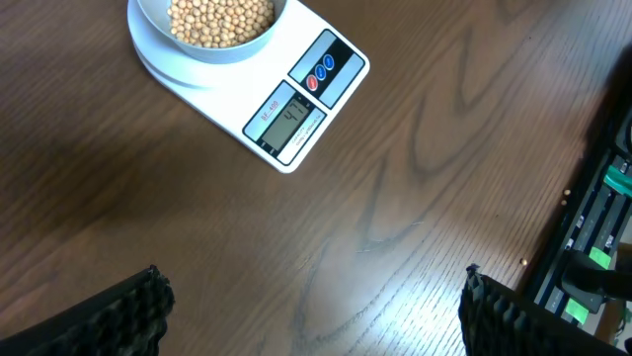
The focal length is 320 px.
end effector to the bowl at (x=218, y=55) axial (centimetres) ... 20.4
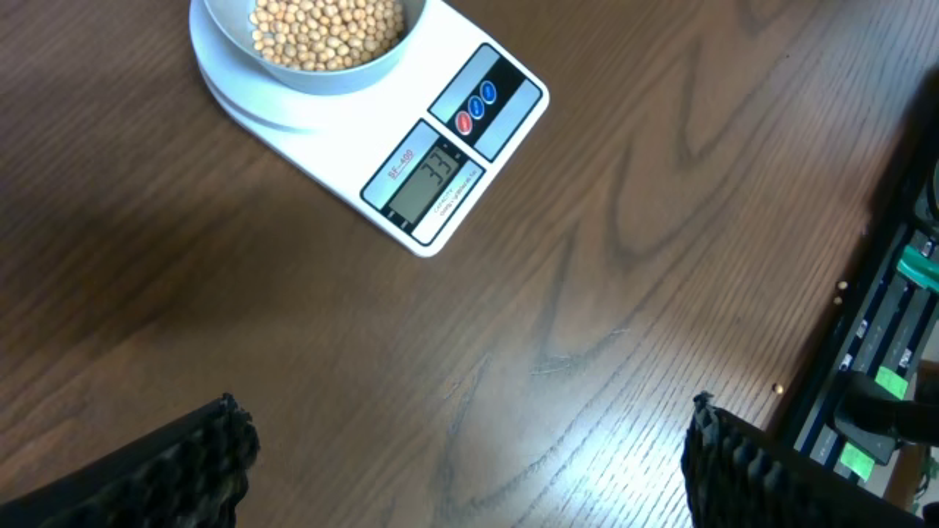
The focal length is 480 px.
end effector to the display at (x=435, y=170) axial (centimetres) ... 23.7
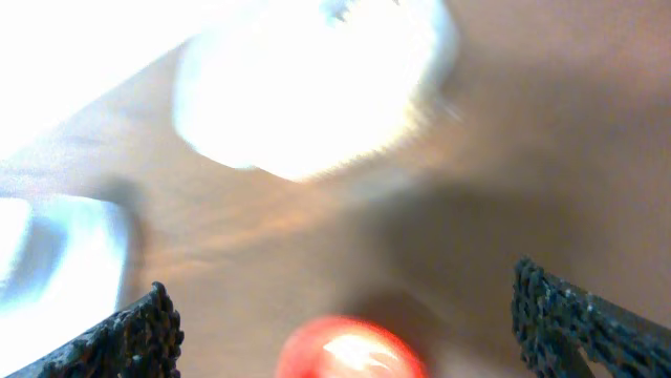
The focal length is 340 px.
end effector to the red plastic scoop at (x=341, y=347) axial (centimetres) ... 4.3
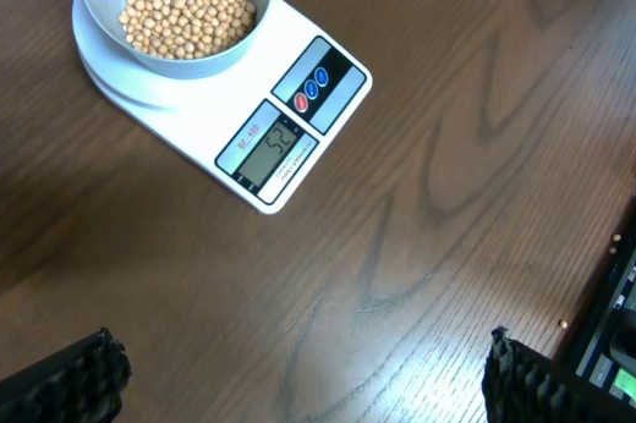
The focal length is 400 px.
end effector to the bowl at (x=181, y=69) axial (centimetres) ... 20.4
